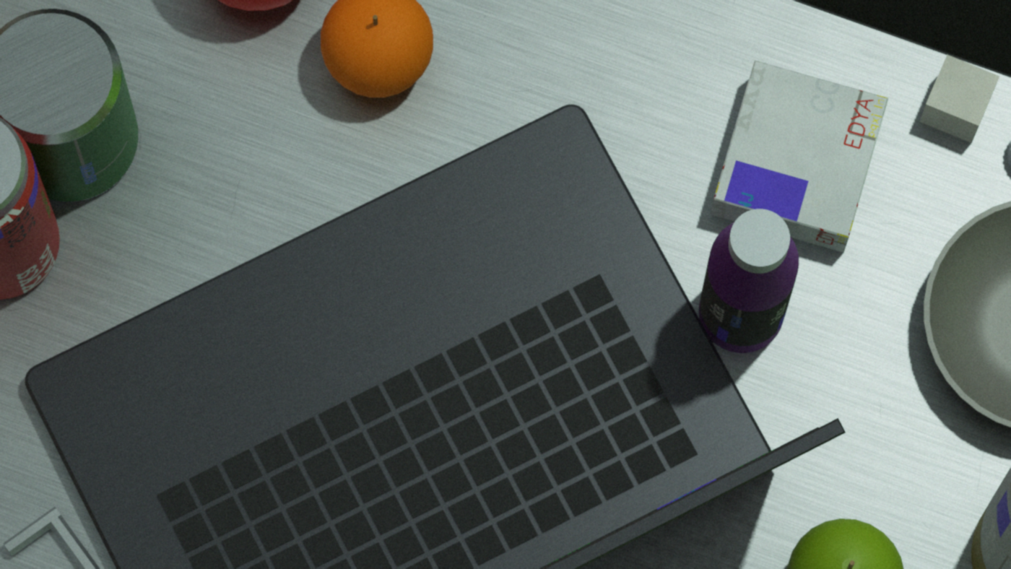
Prompt: the depth at the bottle near <749, 281> (m)? A rough figure will do.
Response: 1.9 metres

Prompt: For this image, determine the depth of the can near <67, 102>. In m, please. A rough figure will do.
Response: 2.0 metres

Prompt: Say the depth of the surface at <929, 335>. In m, please. A rough figure will do.
Response: 2.0 metres

Prompt: Estimate the distance between the camera and the box near <800, 154>. In m, please. A rough figure will do.
Response: 2.0 metres

Prompt: From where this photo was taken, how far away is the surface at <859, 460> (m)? A rough figure will do.
Response: 2.0 metres

Prompt: what is distance of the laptop near <417, 385> to the camera
In m, please. A rough figure will do.
Response: 2.0 metres

Prompt: What is the distance between the camera and the surface at <529, 295> (m)? A rough figure will do.
Response: 2.0 metres

